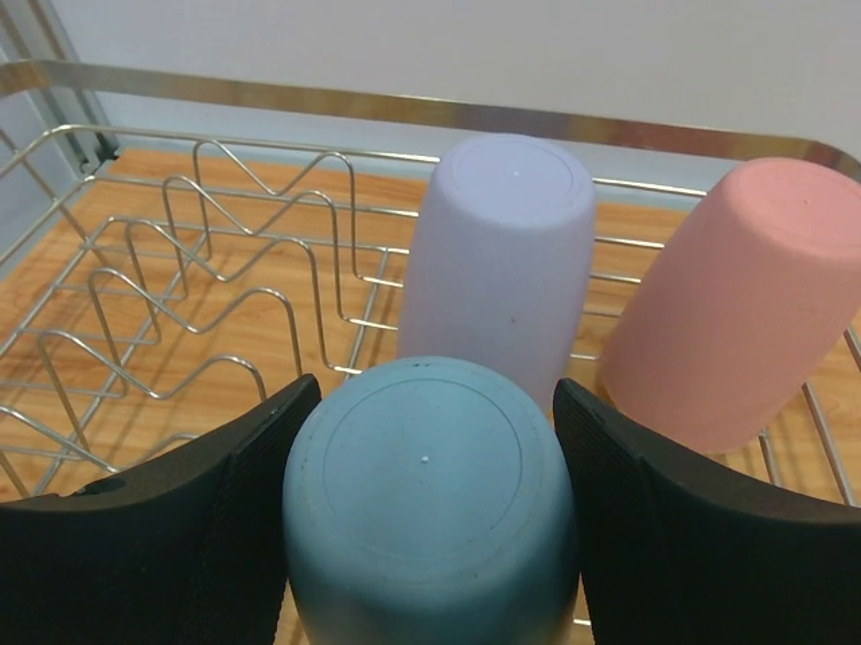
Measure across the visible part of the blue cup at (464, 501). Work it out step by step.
True size ≈ 5.2 cm
Edges: (284, 501), (572, 501)
Size in the image = 572 - 284 = 288 px
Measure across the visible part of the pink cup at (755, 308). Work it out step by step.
True size ≈ 6.4 cm
Edges: (667, 244), (822, 358)
Size in the image = sqrt((822 - 667)^2 + (358 - 244)^2) = 192 px
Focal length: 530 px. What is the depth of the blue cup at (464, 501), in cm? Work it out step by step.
Distance = focal length * true size / size in the image = 530 * 5.2 / 288 = 9.6 cm
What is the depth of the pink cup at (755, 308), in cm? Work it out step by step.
Distance = focal length * true size / size in the image = 530 * 6.4 / 192 = 17.7 cm
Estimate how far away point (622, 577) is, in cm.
9.9
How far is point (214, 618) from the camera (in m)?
0.08
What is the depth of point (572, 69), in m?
0.35
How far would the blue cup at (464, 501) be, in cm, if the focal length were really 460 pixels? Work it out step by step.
Distance = focal length * true size / size in the image = 460 * 5.2 / 288 = 8.3 cm
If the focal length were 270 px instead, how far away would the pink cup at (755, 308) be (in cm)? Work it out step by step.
Distance = focal length * true size / size in the image = 270 * 6.4 / 192 = 9.0 cm
